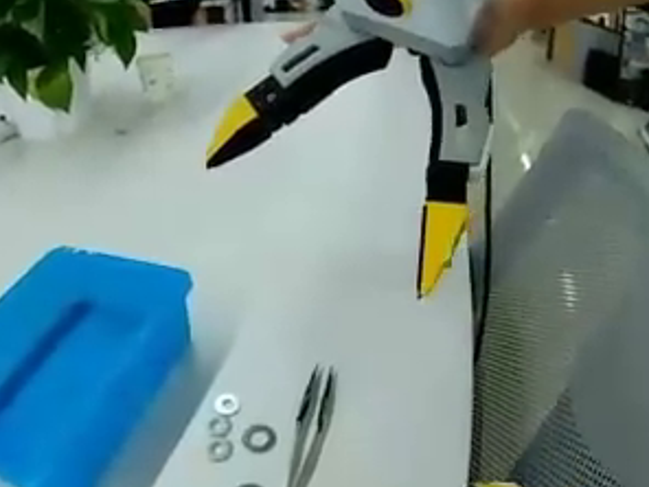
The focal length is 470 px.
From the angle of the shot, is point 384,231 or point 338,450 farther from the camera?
point 384,231

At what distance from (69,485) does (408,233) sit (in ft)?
1.132

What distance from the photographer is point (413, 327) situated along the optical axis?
0.327 meters

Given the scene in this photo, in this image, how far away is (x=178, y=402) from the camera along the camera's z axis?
0.854ft

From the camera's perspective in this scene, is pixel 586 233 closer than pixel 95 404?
No

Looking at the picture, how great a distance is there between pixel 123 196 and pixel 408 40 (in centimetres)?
36.5

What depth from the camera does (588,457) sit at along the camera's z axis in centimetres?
22.8

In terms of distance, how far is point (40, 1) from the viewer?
0.452 meters

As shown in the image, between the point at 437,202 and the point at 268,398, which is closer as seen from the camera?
the point at 437,202

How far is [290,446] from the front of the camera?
9.52 inches

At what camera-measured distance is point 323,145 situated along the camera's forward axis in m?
0.597

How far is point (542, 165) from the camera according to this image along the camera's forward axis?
1.184 feet

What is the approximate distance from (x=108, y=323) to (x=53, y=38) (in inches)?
17.65

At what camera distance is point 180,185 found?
1.630ft

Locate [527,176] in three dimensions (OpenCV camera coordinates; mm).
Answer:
(181, -60, 379)

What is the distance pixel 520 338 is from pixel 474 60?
0.198 metres

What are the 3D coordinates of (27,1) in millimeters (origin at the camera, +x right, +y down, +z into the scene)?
(-361, -335, 454)
